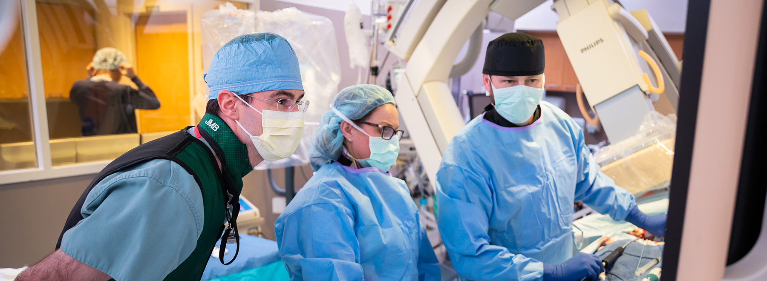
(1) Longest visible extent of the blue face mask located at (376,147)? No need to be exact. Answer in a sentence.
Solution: I'd put the blue face mask located at (376,147) at 8in.
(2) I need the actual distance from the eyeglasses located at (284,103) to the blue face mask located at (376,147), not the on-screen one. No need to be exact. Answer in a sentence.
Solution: That's roughly 13in.
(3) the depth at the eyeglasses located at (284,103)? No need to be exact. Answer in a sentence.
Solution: Its depth is about 40in.
